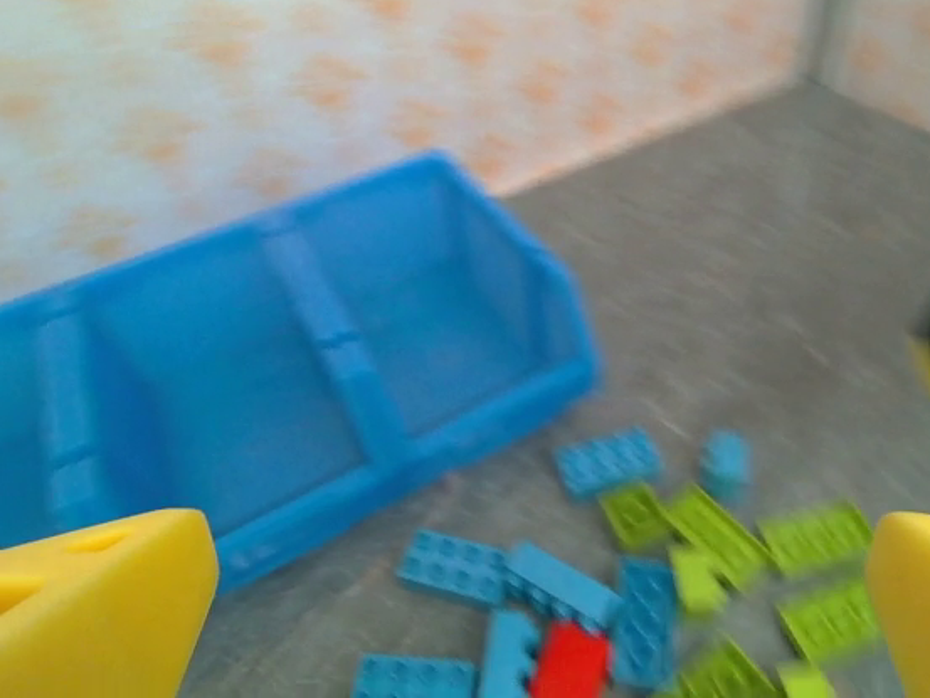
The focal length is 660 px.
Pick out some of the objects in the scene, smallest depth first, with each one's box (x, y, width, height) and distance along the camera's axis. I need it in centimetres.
1. red toy brick: [530, 621, 80, 77], 34.0 cm
2. blue toy brick: [478, 609, 64, 89], 34.8 cm
3. blue toy brick: [612, 557, 66, 133], 36.2 cm
4. green toy brick: [669, 547, 58, 67], 36.2 cm
5. green toy brick: [777, 579, 104, 85], 36.6 cm
6. blue toy brick: [506, 542, 115, 89], 37.3 cm
7. blue toy brick: [397, 530, 108, 77], 39.3 cm
8. green toy brick: [664, 484, 105, 105], 39.7 cm
9. green toy brick: [758, 501, 113, 76], 39.9 cm
10. green toy brick: [600, 483, 71, 69], 41.2 cm
11. blue toy brick: [701, 431, 51, 75], 41.7 cm
12. blue toy brick: [555, 427, 106, 73], 43.6 cm
13. blue plastic bin: [0, 153, 597, 437], 53.2 cm

